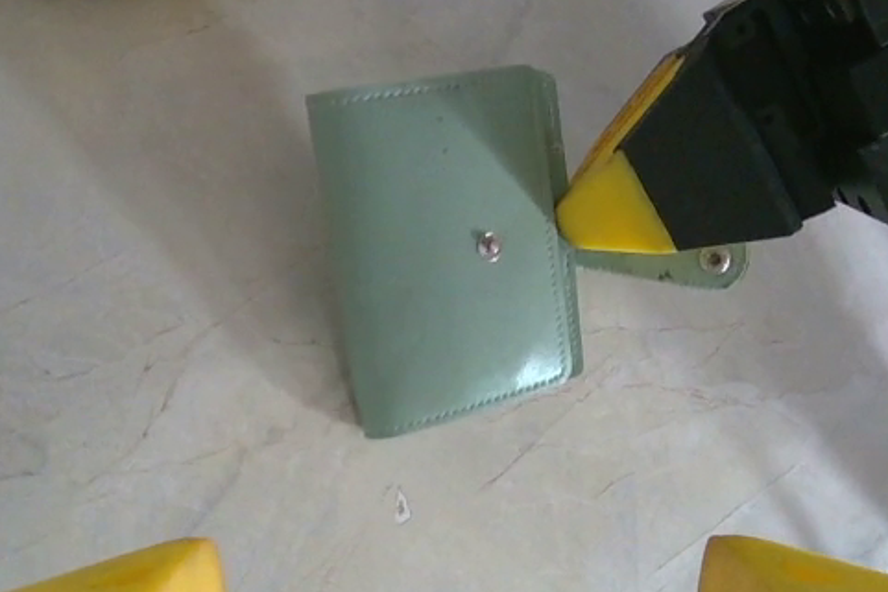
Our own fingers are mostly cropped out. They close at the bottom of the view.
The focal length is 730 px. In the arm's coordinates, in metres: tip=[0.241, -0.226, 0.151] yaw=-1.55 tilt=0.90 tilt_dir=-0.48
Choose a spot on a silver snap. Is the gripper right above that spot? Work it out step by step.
Silver snap: at (488, 244)
Where the gripper would land: (214, 553)
Offset right in the picture ≈ 0.065 m
Offset up in the picture ≈ 0.089 m
Picture right, in the arm's axes = (cos(yaw), sin(yaw)) = (cos(-1.55), sin(-1.55)) = (0.021, -1.000)
Picture up, in the arm's axes = (-sin(yaw), cos(yaw)) = (1.000, 0.021)
Move = offset right × picture right + offset up × picture up = 0.065 × (0.021, -1.000) + 0.089 × (1.000, 0.021) = (0.090, -0.063) m
Goal = tip + move = (0.241, -0.226) + (0.090, -0.063) = (0.331, -0.289) m
Length of the move = √(0.090² + (-0.063)²) = 0.110 m
Lined up (within 0.02 m)? 0.110 ≥ 0.02, so no
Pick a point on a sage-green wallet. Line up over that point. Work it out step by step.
Sage-green wallet: at (442, 170)
Where the gripper would land: (214, 553)
Offset right in the picture ≈ 0.045 m
Offset up in the picture ≈ 0.106 m
Picture right, in the arm's axes = (cos(yaw), sin(yaw)) = (cos(-1.55), sin(-1.55)) = (0.021, -1.000)
Picture up, in the arm's axes = (-sin(yaw), cos(yaw)) = (1.000, 0.021)
Move = offset right × picture right + offset up × picture up = 0.045 × (0.021, -1.000) + 0.106 × (1.000, 0.021) = (0.107, -0.043) m
Goal = tip + move = (0.241, -0.226) + (0.107, -0.043) = (0.348, -0.269) m
Length of the move = √(0.107² + (-0.043)²) = 0.115 m
Lined up before the move (within 0.02 m)? 0.115 ≥ 0.02, so no
